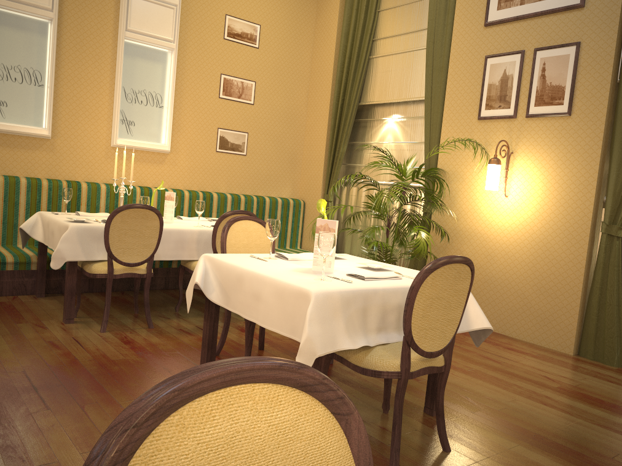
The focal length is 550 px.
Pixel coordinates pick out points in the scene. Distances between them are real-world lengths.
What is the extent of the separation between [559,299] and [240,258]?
3034 mm

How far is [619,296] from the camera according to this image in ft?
14.3

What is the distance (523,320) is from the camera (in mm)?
4929

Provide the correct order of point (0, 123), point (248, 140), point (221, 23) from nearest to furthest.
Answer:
point (0, 123) → point (221, 23) → point (248, 140)

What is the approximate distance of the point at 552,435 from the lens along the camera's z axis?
2893mm

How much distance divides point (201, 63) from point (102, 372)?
433 cm

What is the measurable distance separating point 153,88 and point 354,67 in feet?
7.92

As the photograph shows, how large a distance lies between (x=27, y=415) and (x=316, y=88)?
5730 mm

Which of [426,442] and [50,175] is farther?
[50,175]

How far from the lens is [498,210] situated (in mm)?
5161

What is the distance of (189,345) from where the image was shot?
3847mm

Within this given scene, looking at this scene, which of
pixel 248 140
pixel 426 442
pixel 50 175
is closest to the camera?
pixel 426 442

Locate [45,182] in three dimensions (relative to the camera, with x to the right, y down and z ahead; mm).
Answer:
(-2631, -500, 5413)

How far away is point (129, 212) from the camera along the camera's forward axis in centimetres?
392

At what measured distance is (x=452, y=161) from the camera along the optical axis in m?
5.58

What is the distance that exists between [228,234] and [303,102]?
13.9ft

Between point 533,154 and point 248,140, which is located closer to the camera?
point 533,154

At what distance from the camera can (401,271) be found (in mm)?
3140

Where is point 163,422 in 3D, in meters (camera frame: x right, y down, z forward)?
(-0.17, 0.22, 0.62)

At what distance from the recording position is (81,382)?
300 centimetres

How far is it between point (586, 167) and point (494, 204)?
90cm

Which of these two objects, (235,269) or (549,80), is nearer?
(235,269)

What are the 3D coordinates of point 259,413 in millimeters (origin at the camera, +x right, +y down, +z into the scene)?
(-66, 231, 697)
